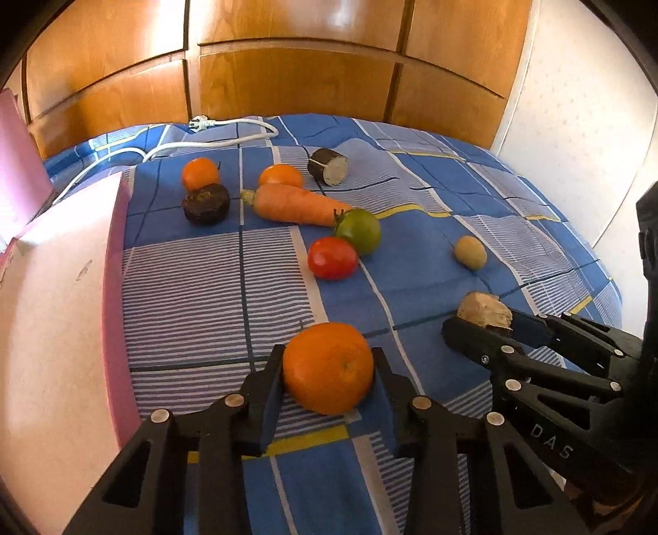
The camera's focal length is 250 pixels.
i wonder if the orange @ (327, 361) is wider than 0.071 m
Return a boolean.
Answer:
false
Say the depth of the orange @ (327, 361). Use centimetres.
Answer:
9.5 cm or so.
